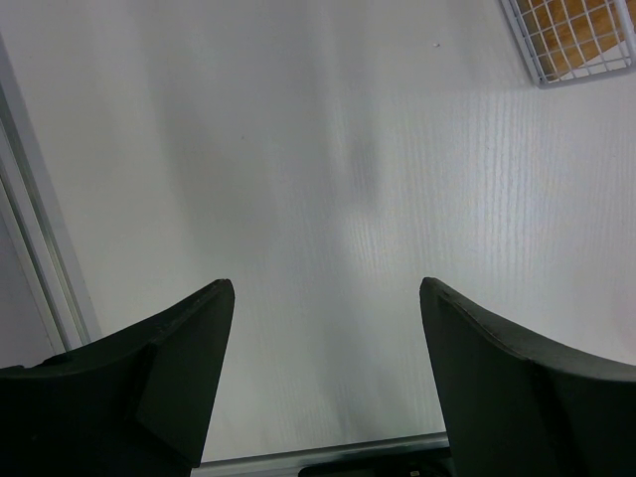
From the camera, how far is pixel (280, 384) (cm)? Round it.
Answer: around 31 centimetres
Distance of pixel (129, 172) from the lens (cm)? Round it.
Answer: around 26 centimetres
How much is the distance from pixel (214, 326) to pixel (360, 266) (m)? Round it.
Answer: around 0.17 metres
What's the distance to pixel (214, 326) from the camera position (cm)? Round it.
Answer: around 13 centimetres
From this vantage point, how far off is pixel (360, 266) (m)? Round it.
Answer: around 0.28 metres
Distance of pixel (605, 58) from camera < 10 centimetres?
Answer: no
